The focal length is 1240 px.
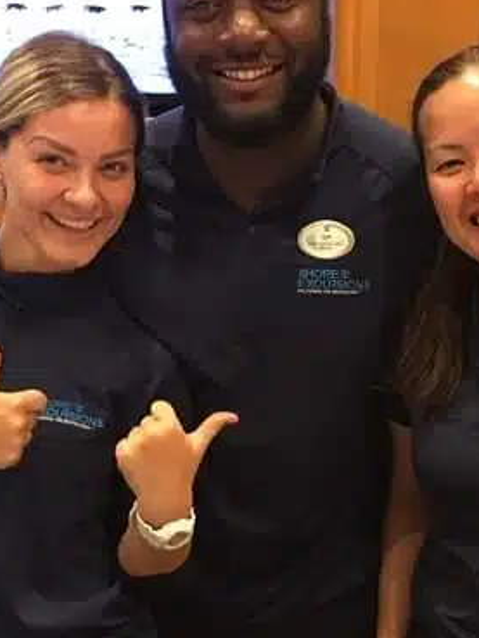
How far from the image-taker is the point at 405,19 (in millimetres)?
2371

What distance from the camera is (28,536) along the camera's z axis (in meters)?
1.31

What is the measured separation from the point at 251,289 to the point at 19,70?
1.21 ft

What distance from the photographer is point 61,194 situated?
134 cm

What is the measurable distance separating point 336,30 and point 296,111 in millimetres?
870

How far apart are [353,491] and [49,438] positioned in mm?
441

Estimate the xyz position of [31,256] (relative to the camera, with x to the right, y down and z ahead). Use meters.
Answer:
(-0.23, -0.07, 1.38)

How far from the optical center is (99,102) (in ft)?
4.43

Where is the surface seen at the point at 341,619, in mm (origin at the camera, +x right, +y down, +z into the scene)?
(133, 391, 1594)

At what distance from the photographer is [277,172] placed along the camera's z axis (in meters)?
1.57

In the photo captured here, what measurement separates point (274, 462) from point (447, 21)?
1.18 meters

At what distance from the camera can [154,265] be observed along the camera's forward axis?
4.97 feet

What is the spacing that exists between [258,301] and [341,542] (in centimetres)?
34

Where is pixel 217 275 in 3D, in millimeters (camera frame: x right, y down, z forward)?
(-27, -52, 1516)

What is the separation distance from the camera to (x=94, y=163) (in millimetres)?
1348

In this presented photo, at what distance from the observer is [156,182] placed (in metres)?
1.58

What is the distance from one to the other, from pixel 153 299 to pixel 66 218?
0.64ft

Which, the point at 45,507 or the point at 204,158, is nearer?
the point at 45,507

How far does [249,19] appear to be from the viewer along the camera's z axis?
1.49 meters
